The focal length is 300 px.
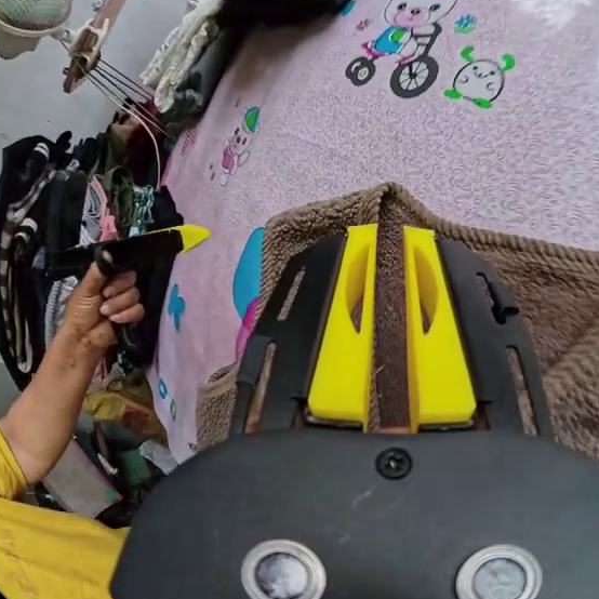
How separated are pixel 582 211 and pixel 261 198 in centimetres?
35.1

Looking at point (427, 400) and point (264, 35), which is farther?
point (264, 35)

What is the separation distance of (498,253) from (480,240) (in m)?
0.02

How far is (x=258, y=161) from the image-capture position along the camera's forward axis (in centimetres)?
39.4

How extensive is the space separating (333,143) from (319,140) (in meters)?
0.02

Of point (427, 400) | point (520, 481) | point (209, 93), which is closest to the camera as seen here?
point (520, 481)

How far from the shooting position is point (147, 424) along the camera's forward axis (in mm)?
1841

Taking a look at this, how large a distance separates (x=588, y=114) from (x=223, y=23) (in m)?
0.71

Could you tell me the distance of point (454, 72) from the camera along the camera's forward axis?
18.5 centimetres

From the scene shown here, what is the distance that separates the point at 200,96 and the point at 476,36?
59.6 cm

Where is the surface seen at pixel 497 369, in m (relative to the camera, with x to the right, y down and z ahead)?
(0.045, 0.019, 0.062)

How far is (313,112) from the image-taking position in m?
0.32

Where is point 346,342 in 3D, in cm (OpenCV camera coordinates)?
(1.2, 1.1, 7.7)

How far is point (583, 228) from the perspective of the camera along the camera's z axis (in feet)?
0.42

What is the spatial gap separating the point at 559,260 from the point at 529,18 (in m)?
0.21

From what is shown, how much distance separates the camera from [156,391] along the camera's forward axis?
2.217 ft

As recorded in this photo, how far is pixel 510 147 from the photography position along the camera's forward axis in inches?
6.24

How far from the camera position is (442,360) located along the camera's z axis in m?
0.07

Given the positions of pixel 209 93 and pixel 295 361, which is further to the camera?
pixel 209 93

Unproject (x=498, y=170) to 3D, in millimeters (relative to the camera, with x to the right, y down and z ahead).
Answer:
(138, -88, 167)

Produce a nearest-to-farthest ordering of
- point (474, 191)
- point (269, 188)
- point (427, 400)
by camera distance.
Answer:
point (427, 400), point (474, 191), point (269, 188)

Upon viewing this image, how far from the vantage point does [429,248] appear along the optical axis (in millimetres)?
95

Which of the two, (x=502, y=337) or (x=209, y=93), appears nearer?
(x=502, y=337)
